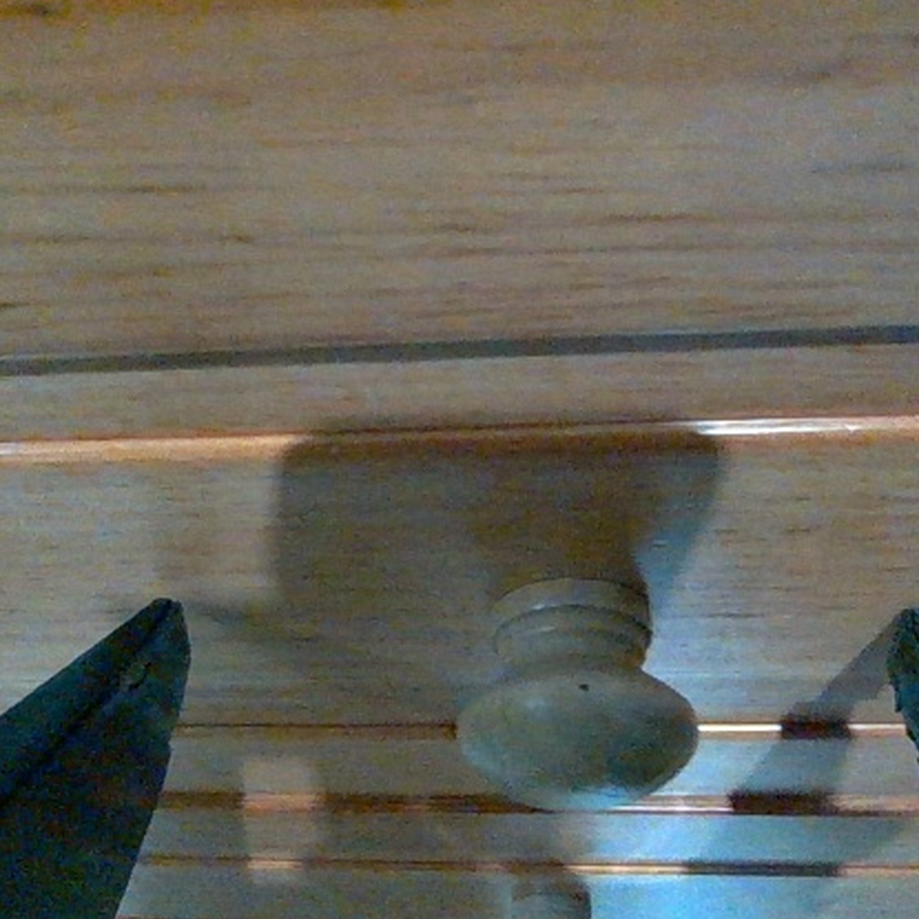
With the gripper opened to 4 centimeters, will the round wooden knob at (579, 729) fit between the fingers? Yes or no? yes
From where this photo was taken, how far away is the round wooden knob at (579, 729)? 3.3 inches
